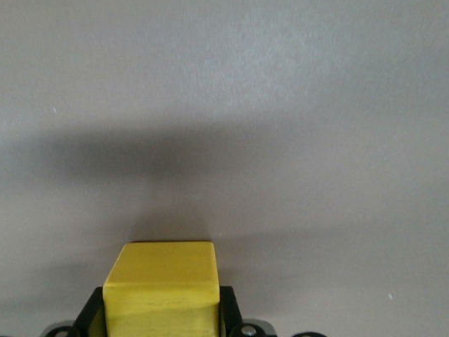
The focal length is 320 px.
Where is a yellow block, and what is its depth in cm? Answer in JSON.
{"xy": [161, 296], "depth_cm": 13.5}
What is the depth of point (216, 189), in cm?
17.5
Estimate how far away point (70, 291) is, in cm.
19.3
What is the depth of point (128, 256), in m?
0.17
